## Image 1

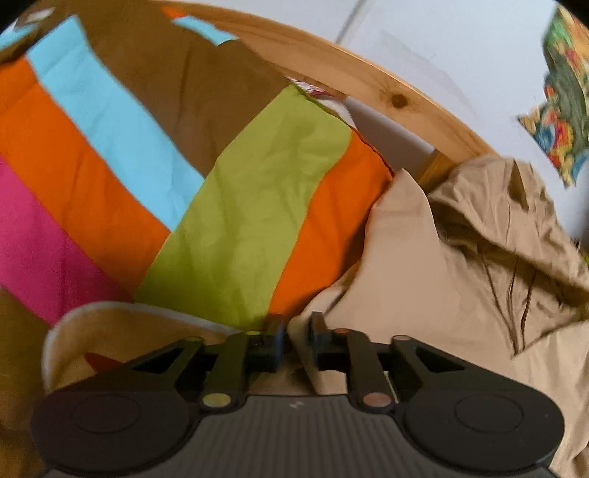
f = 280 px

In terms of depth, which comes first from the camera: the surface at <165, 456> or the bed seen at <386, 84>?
The surface at <165, 456>

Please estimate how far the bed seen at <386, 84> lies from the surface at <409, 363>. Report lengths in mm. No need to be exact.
336 mm

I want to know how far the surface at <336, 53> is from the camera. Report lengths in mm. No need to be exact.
269 mm

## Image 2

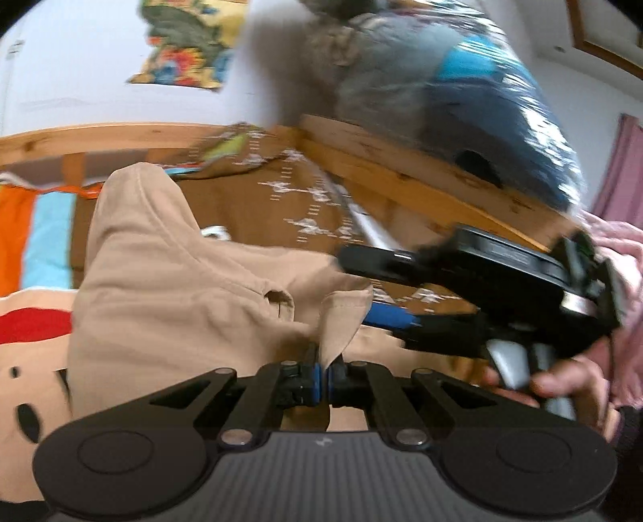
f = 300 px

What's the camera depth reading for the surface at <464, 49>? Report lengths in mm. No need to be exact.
345 mm

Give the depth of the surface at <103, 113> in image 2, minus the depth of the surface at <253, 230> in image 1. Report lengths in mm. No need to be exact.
248 mm

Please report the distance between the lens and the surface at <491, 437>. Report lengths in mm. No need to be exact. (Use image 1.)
37 mm

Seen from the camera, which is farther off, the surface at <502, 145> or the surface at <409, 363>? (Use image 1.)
The surface at <502, 145>

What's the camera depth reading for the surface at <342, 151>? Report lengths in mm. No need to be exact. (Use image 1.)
231 mm

